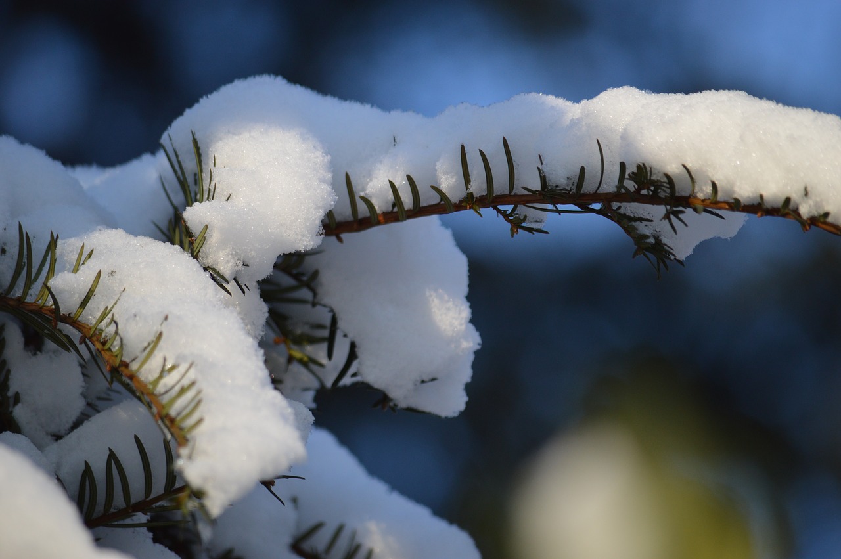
[request] ok so the snow-laden conifer sprig at <190, 198> and the surface at <770, 171>, which one is further away from the camera in this shot
[reply] the snow-laden conifer sprig at <190, 198>
[request] Distance of the surface at <376, 164> from the lens? Roughly is fine. Say it as you would aloud.
[reply] thirty-six centimetres
[request] What depth would a depth sensor at the camera report for the surface at <288, 221>? Roughly is fine. Say it as you would aloud.
[reply] thirty-two centimetres
[request] Could you estimate how far the surface at <522, 186> is from the camera? Roughly is fine. Say it as you would aloud.
[reply] thirty-three centimetres
[request] distance the surface at <288, 221> and the snow-laden conifer sprig at <190, 198>
Roughly is fine. Say it as you would aloud.
[reply] six centimetres
